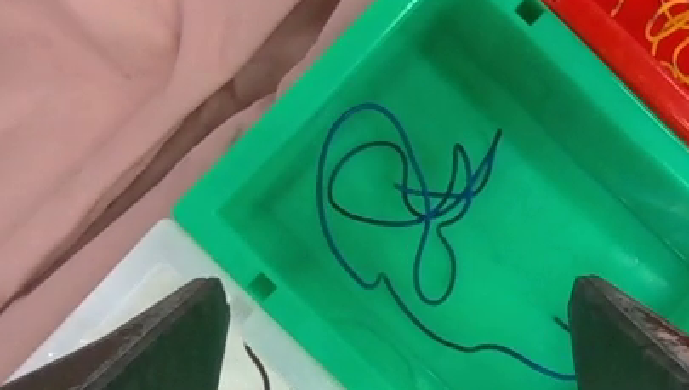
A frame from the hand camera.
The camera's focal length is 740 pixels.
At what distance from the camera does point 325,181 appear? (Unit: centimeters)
roughly 29.0 cm
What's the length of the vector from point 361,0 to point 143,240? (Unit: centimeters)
roughly 10.5 cm
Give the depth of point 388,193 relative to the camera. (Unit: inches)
roughly 11.3 in
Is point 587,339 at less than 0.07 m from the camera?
no
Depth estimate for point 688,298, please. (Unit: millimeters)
roughly 269 mm
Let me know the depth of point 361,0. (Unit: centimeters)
roughly 24.9 cm
